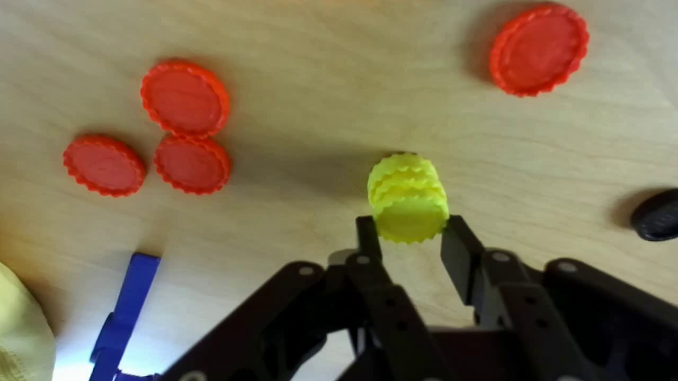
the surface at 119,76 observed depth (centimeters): 14.7
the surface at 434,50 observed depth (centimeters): 14.0
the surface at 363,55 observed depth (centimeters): 14.1
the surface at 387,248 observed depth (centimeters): 21.9
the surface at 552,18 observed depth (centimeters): 12.7
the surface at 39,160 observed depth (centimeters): 17.5
